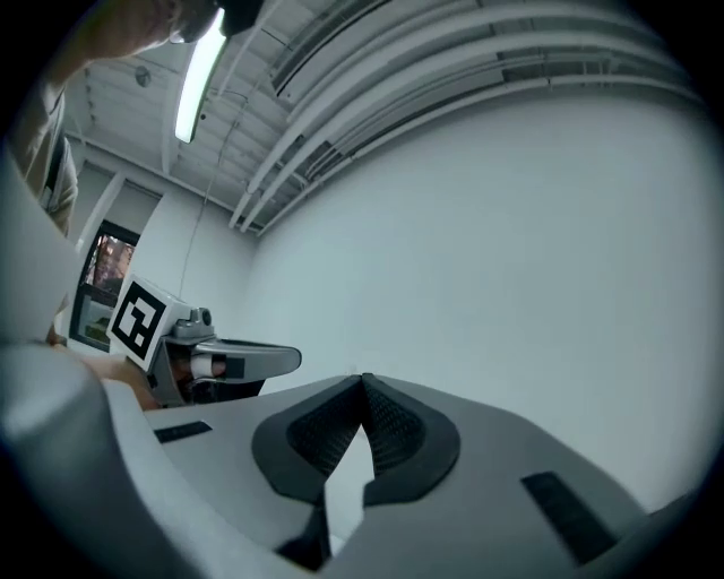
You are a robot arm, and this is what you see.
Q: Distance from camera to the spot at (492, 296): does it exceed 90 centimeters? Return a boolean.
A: false
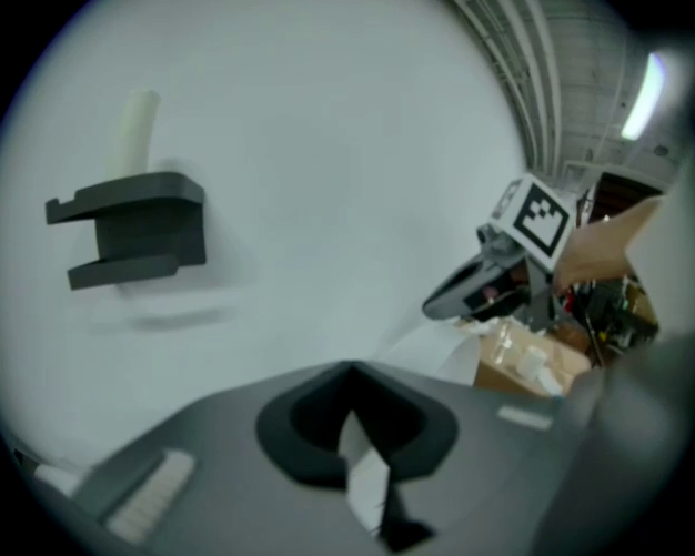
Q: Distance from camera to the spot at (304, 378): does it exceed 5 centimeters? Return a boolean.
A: true
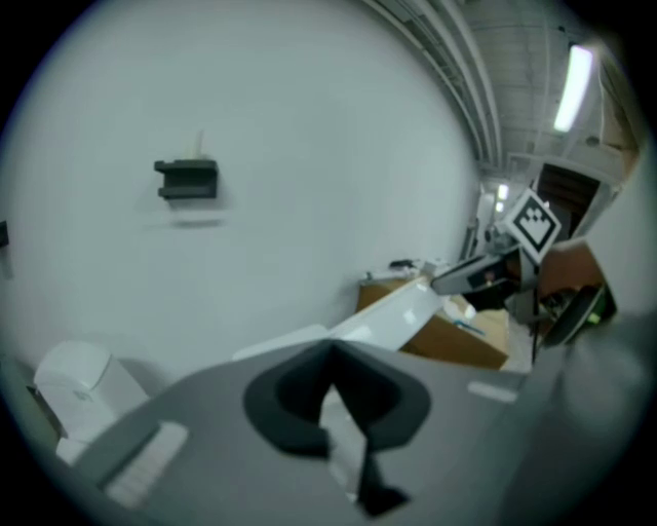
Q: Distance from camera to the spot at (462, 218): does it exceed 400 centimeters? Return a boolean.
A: false
